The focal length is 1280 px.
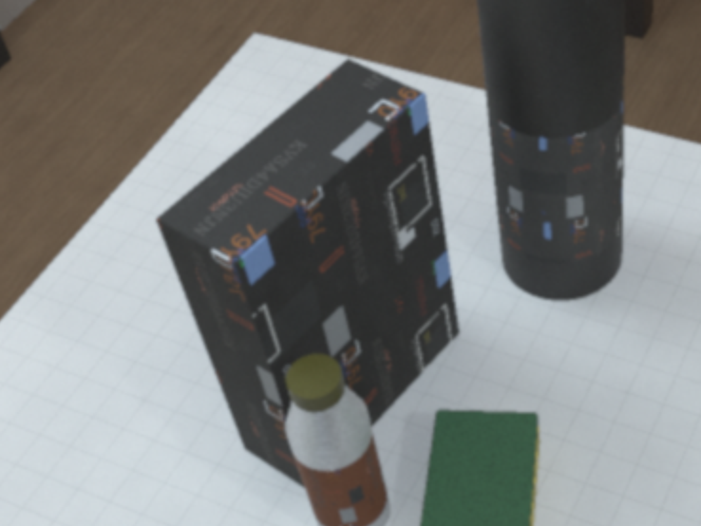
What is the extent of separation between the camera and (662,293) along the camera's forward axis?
878 millimetres

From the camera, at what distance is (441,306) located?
845 millimetres

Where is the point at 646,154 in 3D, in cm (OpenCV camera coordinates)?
(22.8, -8.4, 97.2)

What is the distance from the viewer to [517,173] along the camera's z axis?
2.661 ft

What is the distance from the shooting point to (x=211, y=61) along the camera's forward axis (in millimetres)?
2491

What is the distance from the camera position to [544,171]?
31.39 inches

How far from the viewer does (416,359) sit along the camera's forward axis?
0.850m

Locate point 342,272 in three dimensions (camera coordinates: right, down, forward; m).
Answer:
(-0.004, 0.005, 0.736)

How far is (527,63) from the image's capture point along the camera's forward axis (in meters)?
0.737

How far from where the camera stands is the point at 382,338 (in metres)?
0.803

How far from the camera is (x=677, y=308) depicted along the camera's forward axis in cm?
86.7
